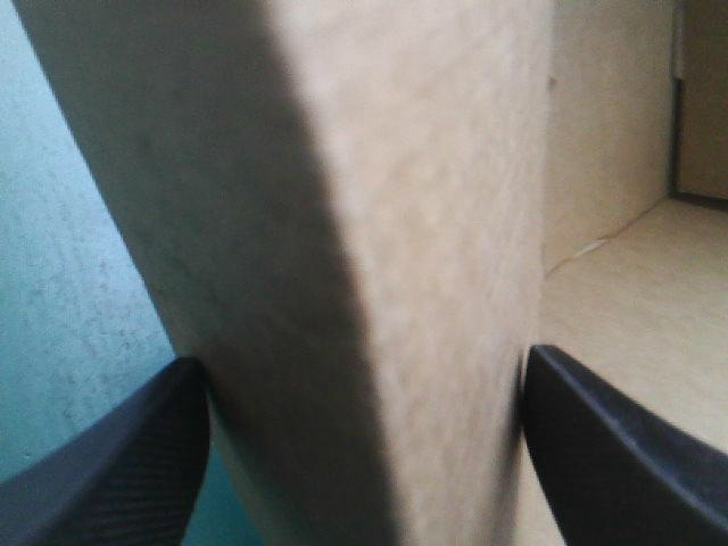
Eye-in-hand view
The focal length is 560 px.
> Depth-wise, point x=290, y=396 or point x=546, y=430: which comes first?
Point x=290, y=396.
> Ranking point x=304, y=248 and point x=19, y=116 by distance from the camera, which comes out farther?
Point x=19, y=116.
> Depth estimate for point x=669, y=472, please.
71 millimeters.
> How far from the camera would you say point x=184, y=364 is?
111 millimeters.
